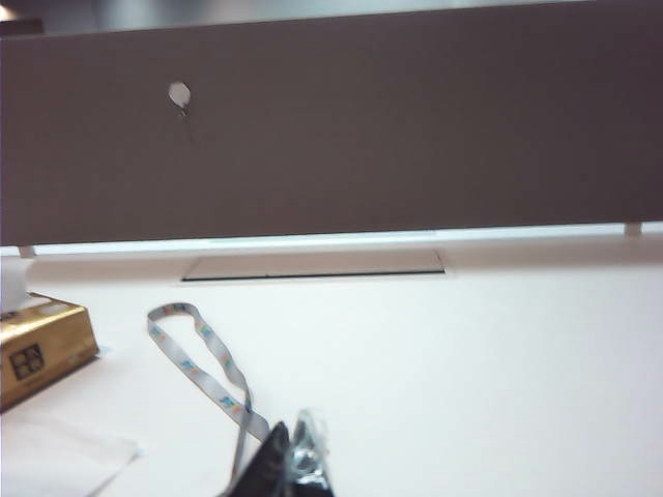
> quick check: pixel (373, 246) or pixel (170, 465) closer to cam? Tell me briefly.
Pixel (170, 465), it seems.
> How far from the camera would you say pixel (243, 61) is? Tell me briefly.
It's about 66.5 centimetres away.
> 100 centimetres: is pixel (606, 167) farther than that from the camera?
no
